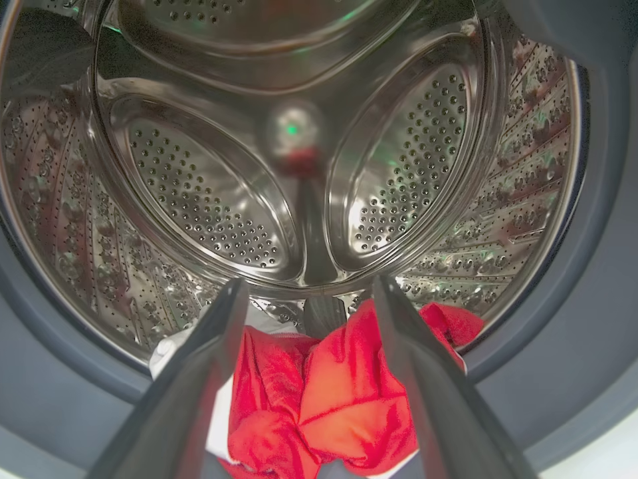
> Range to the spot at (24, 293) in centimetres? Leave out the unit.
18.6
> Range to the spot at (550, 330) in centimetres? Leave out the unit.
15.4
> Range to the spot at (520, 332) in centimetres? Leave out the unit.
17.1
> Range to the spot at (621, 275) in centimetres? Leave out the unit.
12.3
